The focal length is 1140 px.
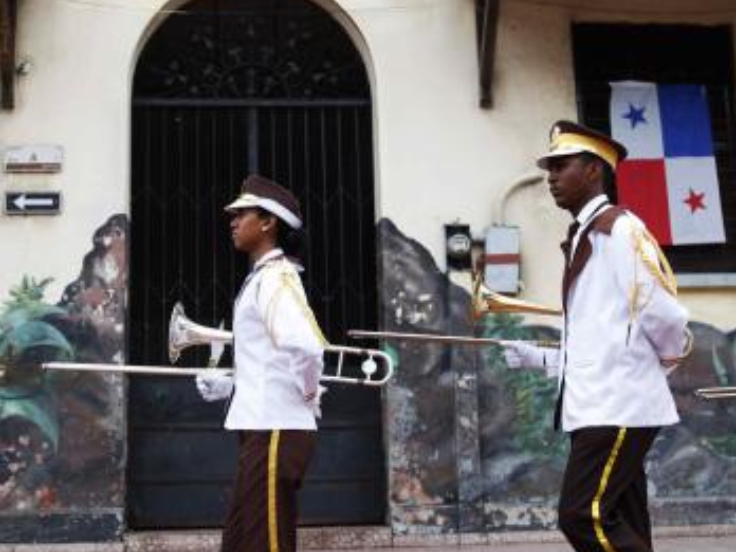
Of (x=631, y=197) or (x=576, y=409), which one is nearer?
(x=576, y=409)

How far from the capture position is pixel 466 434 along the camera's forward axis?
30.6 feet

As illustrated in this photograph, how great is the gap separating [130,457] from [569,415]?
536cm

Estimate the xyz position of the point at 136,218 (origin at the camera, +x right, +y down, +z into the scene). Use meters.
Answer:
(-1.98, -0.49, 9.64)

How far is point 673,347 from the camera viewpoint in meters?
4.82

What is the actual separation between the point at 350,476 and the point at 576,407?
502 centimetres

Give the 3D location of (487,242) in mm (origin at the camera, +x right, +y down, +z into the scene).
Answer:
(981, -285, 9533)

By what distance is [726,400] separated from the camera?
990cm

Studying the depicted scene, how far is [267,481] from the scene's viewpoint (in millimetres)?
4831

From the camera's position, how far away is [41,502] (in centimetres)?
884

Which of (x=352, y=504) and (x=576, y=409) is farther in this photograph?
(x=352, y=504)

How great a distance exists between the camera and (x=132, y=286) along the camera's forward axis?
953cm

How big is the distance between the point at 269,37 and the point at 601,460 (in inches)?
248

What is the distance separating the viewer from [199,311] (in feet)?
31.6

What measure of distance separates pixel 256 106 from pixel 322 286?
1.66 metres

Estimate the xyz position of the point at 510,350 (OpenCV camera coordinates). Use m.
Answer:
(0.67, 0.35, 5.50)

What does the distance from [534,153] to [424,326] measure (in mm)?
1781

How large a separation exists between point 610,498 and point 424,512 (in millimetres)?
4754

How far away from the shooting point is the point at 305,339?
490cm

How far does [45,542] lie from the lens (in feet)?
28.8
